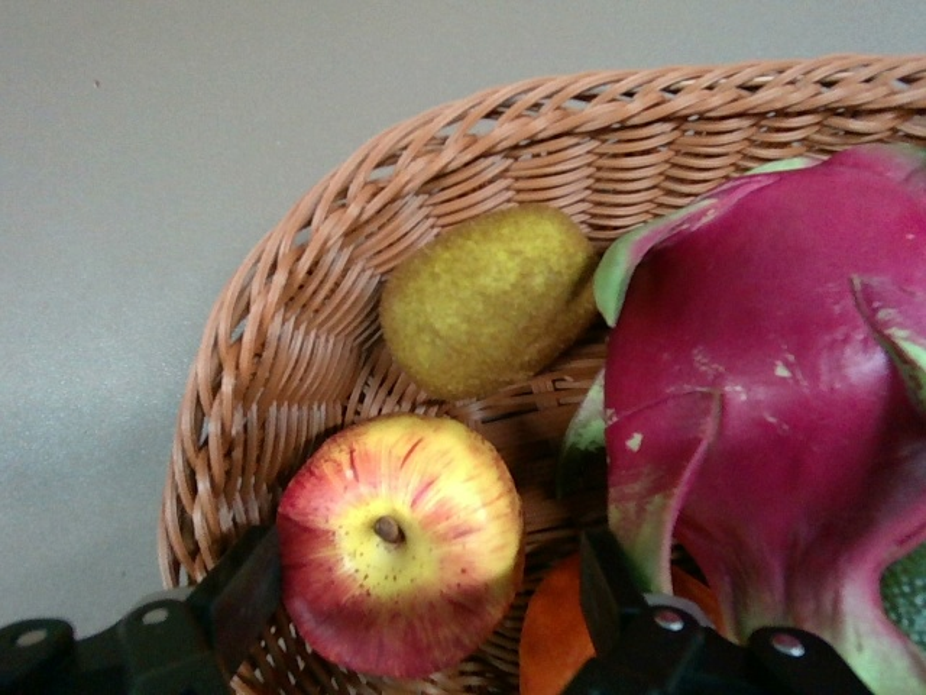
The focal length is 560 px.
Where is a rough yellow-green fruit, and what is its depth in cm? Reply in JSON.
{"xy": [488, 298], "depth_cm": 14.9}
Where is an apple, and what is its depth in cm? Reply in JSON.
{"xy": [397, 545], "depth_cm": 14.6}
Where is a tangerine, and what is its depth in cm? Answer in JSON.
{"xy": [559, 639], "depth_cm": 15.9}
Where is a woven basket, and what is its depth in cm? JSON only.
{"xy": [291, 332], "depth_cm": 15.6}
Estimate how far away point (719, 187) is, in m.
0.148
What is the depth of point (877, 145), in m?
0.149
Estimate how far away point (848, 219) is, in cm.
12.7
